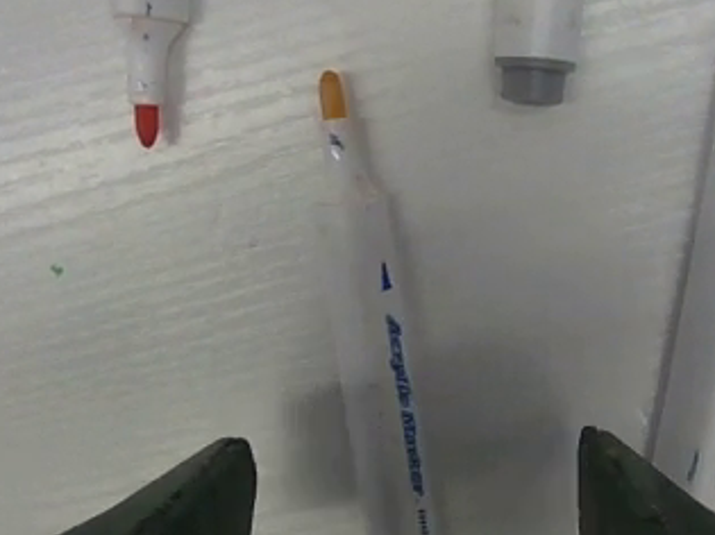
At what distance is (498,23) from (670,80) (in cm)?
3.0

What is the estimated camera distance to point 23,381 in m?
0.169

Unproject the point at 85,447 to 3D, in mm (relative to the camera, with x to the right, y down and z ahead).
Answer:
(-50, 34, 170)

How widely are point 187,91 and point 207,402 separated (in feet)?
0.179

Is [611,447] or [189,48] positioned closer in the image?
[611,447]

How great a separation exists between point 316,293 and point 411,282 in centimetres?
1.7

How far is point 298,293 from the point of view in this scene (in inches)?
6.24

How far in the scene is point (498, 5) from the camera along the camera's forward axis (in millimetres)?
141

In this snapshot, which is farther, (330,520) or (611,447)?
(330,520)

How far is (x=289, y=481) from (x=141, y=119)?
6.9 cm

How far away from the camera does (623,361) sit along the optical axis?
15.2cm

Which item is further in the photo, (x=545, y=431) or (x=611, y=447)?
(x=545, y=431)

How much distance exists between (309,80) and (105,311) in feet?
0.180

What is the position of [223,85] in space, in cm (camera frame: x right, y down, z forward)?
(-2.2, -3.0, 15.4)

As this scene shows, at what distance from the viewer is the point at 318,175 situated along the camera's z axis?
0.154m

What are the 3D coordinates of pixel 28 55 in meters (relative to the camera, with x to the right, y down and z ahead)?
(-0.054, -0.035, 0.158)

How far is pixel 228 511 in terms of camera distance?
12.9 centimetres

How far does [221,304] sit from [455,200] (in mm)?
45

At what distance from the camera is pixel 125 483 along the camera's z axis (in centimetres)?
17.0

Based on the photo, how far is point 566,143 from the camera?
0.147m

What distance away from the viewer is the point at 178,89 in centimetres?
15.5
